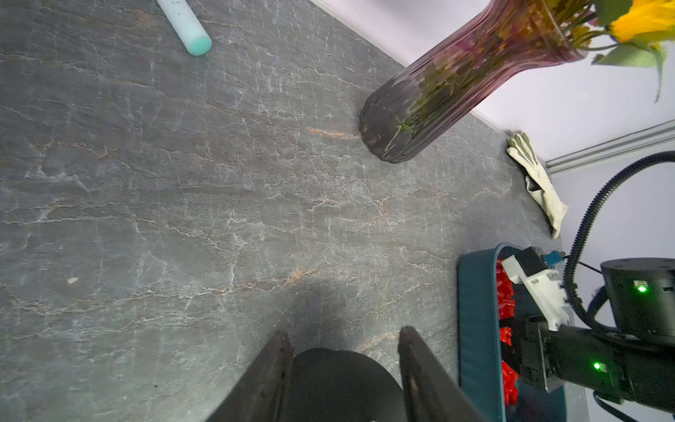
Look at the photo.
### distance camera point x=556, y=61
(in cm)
18.3 cm

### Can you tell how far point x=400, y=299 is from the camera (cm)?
31.4 cm

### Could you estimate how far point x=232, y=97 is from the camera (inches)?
10.2 in

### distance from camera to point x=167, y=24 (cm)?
24.2 cm

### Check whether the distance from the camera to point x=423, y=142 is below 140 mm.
no

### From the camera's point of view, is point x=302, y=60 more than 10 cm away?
yes

